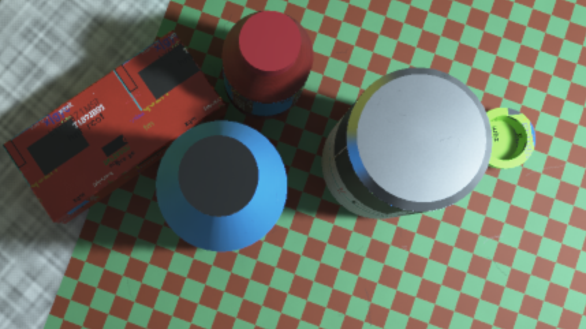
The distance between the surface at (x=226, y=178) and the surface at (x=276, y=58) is 10.9cm.
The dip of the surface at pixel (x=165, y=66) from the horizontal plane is 0 degrees.
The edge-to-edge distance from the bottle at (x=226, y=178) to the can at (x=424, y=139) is 3.0cm.
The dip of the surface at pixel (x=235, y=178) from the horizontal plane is 0 degrees.
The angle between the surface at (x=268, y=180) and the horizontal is 67 degrees.
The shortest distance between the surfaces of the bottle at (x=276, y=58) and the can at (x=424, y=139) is 2.7cm.
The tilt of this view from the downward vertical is 7 degrees.
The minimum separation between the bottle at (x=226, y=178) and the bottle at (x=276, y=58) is 2.3cm.
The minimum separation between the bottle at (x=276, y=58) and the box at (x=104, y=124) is 0.6cm.
